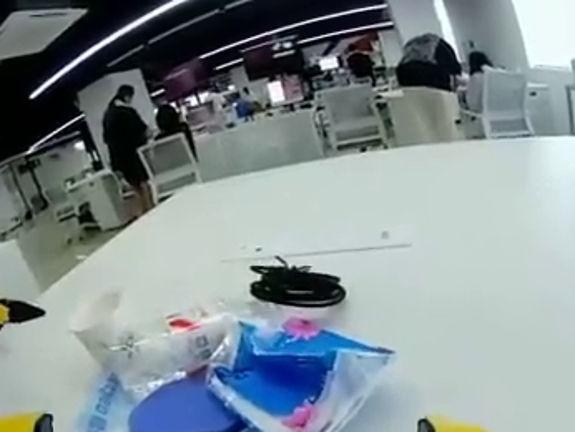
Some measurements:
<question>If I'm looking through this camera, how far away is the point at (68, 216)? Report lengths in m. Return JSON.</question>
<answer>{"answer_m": 4.28}</answer>
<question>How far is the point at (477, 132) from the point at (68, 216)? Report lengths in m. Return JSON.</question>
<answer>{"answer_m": 4.99}</answer>
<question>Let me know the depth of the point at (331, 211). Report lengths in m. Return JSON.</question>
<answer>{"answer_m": 0.64}</answer>
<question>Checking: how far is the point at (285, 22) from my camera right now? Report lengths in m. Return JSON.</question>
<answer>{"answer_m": 5.22}</answer>
